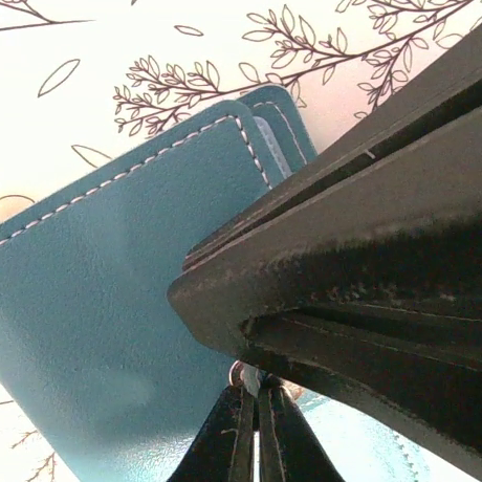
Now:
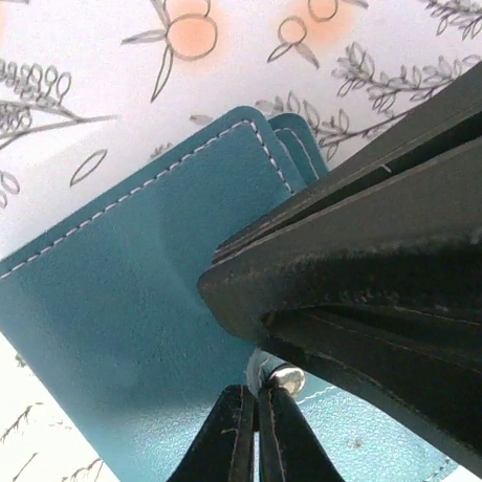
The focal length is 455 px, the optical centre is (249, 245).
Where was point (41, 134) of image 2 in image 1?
[5, 36]
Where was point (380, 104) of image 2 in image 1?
[382, 24]
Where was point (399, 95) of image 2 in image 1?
[402, 16]
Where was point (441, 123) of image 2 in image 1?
moved
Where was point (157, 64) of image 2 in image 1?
out of view
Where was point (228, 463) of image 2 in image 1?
on the gripper
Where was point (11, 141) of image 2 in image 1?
out of view
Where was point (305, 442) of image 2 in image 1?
on the gripper
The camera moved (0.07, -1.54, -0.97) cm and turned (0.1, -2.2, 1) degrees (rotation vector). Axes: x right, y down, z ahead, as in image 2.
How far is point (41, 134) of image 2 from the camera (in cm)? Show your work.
Same point in image 1: (5, 36)
Lens distortion: small
Corrected for the turn = (5, 36) rotated by (-0.1, 2.2, -1) degrees = (24, 45)
Parallax in y = 45 − 134 = -89 px
Pixels from centre = 45 − 245 = -200 px
Depth = (focal length × move down − pixels from centre × move ahead) / parallax = (455 × (-1.54) − (-200) × (-0.97)) / (-89) = (-700.7 − 194) / (-89) = -894.7 / (-89) = 10.1 cm
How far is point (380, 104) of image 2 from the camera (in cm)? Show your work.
Same point in image 1: (382, 24)
Lens distortion: small
Corrected for the turn = (382, 24) rotated by (-0.1, 2.2, -1) degrees = (397, 20)
Parallax in y = 20 − 104 = -84 px
Pixels from centre = 20 − 245 = -225 px
Depth = (focal length × move down − pixels from centre × move ahead) / parallax = (455 × (-1.54) − (-225) × (-0.97)) / (-84) = (-700.7 − 218.25) / (-84) = -918.95 / (-84) = 10.9 cm
